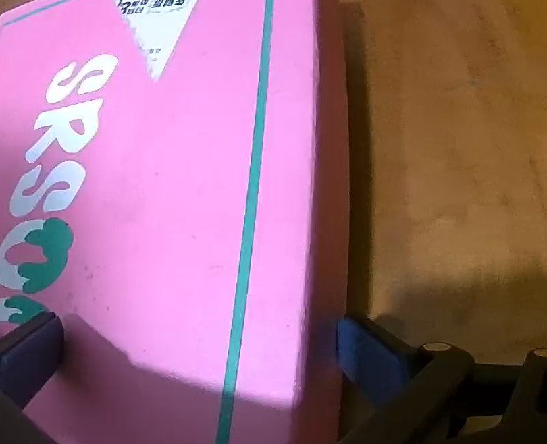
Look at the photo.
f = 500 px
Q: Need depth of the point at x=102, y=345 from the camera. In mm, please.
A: 128 millimetres
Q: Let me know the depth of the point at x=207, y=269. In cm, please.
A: 12.8 centimetres
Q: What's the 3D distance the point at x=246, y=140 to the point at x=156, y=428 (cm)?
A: 8.1 centimetres
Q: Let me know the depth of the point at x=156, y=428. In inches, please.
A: 4.5 inches
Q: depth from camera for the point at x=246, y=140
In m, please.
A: 0.141 metres
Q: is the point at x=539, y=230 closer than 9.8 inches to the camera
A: yes
